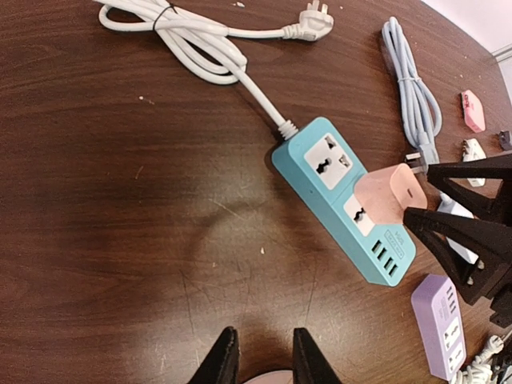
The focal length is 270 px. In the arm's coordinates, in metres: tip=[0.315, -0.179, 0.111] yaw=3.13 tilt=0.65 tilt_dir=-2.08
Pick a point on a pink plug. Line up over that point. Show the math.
Pink plug: pixel (390, 190)
Where the gripper would land: (216, 289)
Gap right in the image ~ 0.100 m
Gap up in the image ~ 0.070 m
Image right, in the arm's axes = (cos(yaw), sin(yaw)) = (cos(3.13), sin(3.13)) = (-1.000, 0.012)
Image up, in the arm's axes = (-sin(yaw), cos(yaw)) = (-0.012, -1.000)
Move = gap right * image right + gap up * image up = 0.100 * (-1.000, 0.012) + 0.070 * (-0.012, -1.000) = (-0.101, -0.069) m
Target = tip + move = (0.315, -0.179) + (-0.101, -0.069) = (0.214, -0.248) m
Distance to move = sqrt((-0.101)**2 + (-0.069)**2) = 0.122 m
Lined up to begin with (within 0.02 m)? 0.122 >= 0.02, so no
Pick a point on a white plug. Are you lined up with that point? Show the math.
White plug: pixel (315, 24)
Where the gripper would land: (216, 289)
Gap right in the image ~ 0.078 m
Gap up in the image ~ 0.241 m
Image right, in the arm's axes = (cos(yaw), sin(yaw)) = (cos(3.13), sin(3.13)) = (-1.000, 0.012)
Image up, in the arm's axes = (-sin(yaw), cos(yaw)) = (-0.012, -1.000)
Move = gap right * image right + gap up * image up = 0.078 * (-1.000, 0.012) + 0.241 * (-0.012, -1.000) = (-0.081, -0.240) m
Target = tip + move = (0.315, -0.179) + (-0.081, -0.240) = (0.234, -0.419) m
Distance to move = sqrt((-0.081)**2 + (-0.240)**2) = 0.253 m
Lined up (within 0.02 m)? 0.253 >= 0.02, so no
